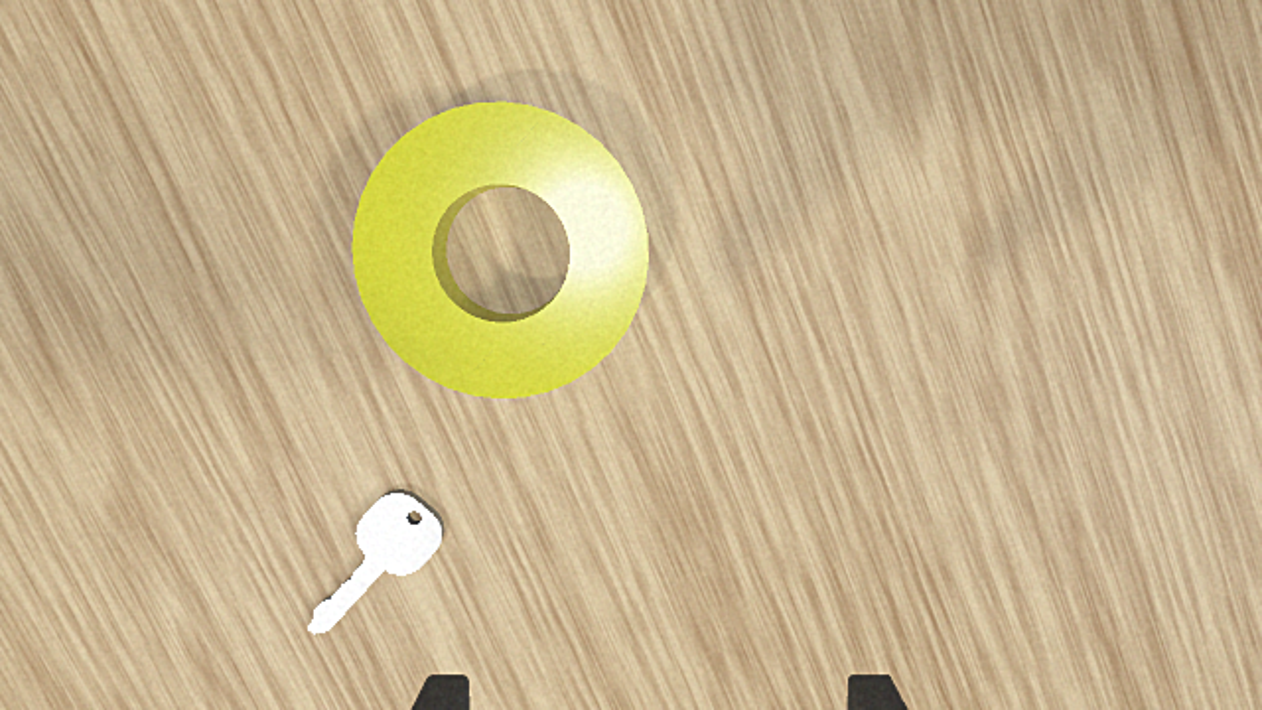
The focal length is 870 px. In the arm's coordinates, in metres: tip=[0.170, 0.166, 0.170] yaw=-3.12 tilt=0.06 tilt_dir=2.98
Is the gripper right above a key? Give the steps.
Key: at (385, 549)
Going straight down, the gripper lands at: (630, 467)
Error right in the image ≈ -0.064 m
Error up in the image ≈ -0.020 m
Image right, in the arm's axes = (cos(yaw), sin(yaw)) = (cos(-3.12), sin(-3.12)) = (-1.000, -0.022)
Image up, in the arm's axes = (-sin(yaw), cos(yaw)) = (0.022, -1.000)
Move = error right × image right + error up × image up = -0.064 × (-1.000, -0.022) + (-0.020) × (0.022, -1.000) = (0.064, 0.021) m
Target = tip + move = (0.170, 0.166) + (0.064, 0.021) = (0.234, 0.187) m
Length of the move = √(0.064² + 0.021²) = 0.067 m
Lined up (within 0.02 m)? 0.067 ≥ 0.02, so no
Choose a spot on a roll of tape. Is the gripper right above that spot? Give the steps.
Roll of tape: at (424, 281)
Going straight down, the gripper lands at: (630, 467)
Error right in the image ≈ -0.048 m
Error up in the image ≈ 0.052 m
Image right, in the arm's axes = (cos(yaw), sin(yaw)) = (cos(-3.12), sin(-3.12)) = (-1.000, -0.022)
Image up, in the arm's axes = (-sin(yaw), cos(yaw)) = (0.022, -1.000)
Move = error right × image right + error up × image up = -0.048 × (-1.000, -0.022) + 0.052 × (0.022, -1.000) = (0.049, -0.051) m
Target = tip + move = (0.170, 0.166) + (0.049, -0.051) = (0.219, 0.115) m
Length of the move = √(0.049² + (-0.051)²) = 0.071 m
Lined up (within 0.02 m)? 0.071 ≥ 0.02, so no
